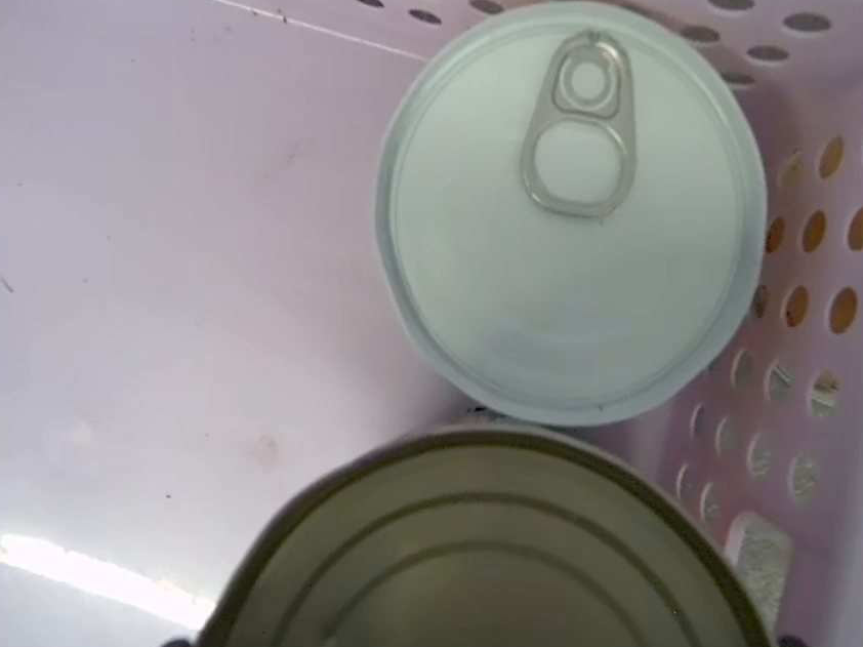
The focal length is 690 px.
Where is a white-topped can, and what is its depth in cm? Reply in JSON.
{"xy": [573, 188], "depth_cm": 13.0}
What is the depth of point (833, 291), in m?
0.13
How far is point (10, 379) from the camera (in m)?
0.18
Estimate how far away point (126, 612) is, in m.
0.19
